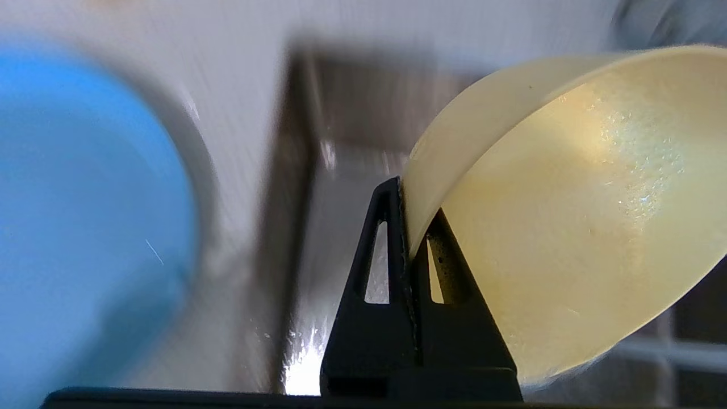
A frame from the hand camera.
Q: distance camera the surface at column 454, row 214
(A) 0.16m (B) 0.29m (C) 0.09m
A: (A)
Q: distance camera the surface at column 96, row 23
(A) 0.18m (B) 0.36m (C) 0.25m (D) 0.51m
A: (C)
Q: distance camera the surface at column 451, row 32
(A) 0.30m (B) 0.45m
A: (A)
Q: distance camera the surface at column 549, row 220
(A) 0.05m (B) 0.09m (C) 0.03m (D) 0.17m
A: (D)
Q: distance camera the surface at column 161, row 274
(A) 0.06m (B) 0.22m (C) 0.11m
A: (B)
